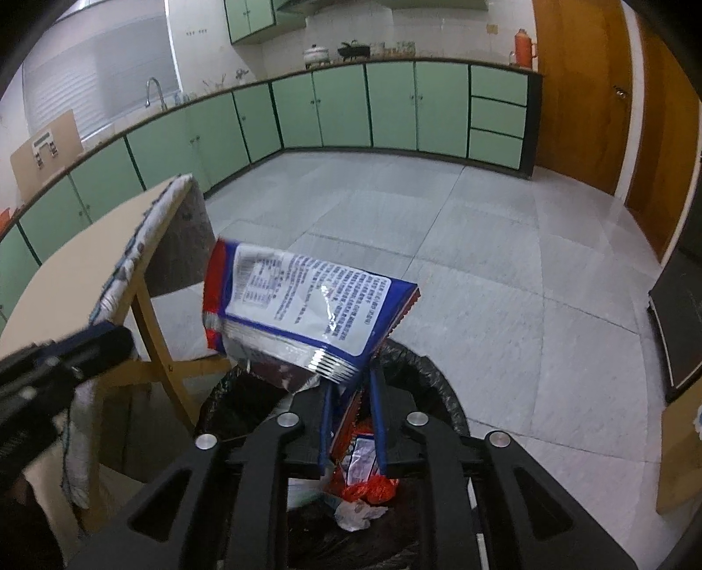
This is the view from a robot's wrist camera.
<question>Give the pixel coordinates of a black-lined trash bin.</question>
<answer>(x=435, y=386)</answer>
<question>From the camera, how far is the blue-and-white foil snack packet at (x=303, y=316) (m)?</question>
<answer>0.121 meters</answer>
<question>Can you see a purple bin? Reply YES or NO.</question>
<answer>NO</answer>
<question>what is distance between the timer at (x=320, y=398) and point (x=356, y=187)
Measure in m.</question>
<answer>no timer in this image</answer>
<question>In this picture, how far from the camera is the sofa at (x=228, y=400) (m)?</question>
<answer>not in this picture</answer>
